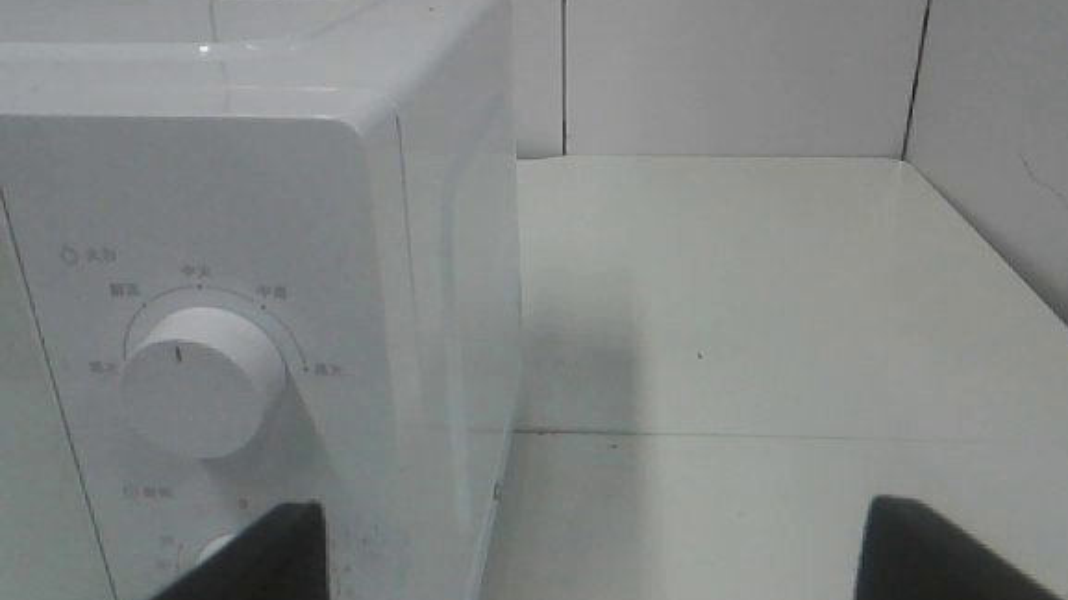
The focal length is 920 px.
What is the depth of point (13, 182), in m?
0.229
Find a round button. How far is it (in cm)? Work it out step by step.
Position in the image: (204, 384)
Edge pixels: (162, 447), (240, 315)
Size in pixels = √((240 − 162)² + (447 − 315)²) = 153 px
Physical size ≈ 4.0 cm
Distance from the camera = focal length × physical size / size in pixels = 920 × 4.0 / 153 = 24.1 cm
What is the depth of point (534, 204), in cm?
93.5
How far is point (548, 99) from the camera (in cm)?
104.2
